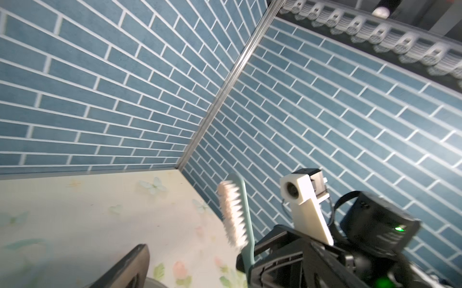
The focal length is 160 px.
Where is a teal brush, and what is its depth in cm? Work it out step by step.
Location: (231, 187)
Endpoints: (229, 175), (246, 275)
Apparent span = sqrt((246 - 229)^2 + (275 - 175)^2) = 101 px
Actual span ≈ 9.5 cm
Depth = focal length * actual span / apparent span = 160 * 9.5 / 101 = 15.0 cm
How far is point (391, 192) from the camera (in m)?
0.535
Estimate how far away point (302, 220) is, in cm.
19.6
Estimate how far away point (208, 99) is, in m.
0.778
